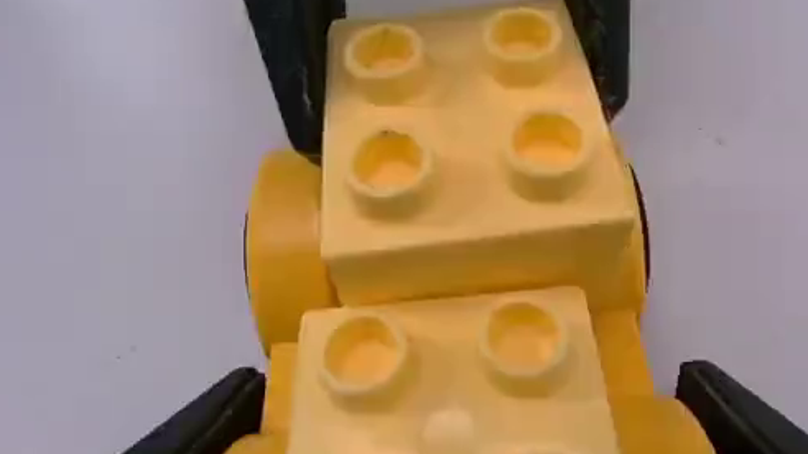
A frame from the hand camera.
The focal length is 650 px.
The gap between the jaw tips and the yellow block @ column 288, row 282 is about 3.3 centimetres.
